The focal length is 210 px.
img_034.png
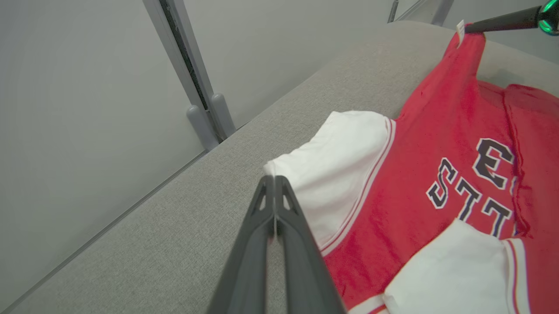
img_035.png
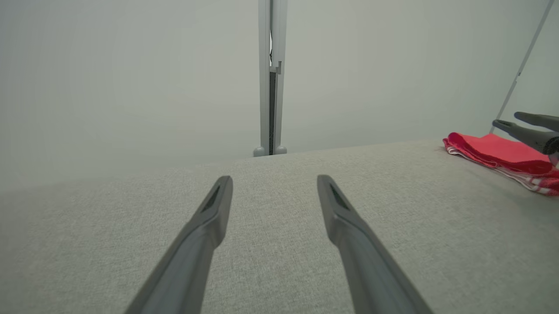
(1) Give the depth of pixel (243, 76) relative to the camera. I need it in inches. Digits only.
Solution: 23.2
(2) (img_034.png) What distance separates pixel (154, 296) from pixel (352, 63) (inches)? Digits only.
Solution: 19.2
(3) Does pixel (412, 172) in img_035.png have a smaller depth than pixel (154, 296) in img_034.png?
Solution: no
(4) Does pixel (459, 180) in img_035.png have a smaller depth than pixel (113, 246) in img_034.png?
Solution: no
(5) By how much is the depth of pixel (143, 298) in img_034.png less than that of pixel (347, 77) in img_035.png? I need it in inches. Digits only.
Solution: 18.4
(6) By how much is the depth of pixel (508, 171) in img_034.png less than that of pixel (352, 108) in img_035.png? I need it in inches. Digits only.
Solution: 19.8
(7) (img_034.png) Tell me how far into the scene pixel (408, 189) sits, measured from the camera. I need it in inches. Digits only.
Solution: 8.6
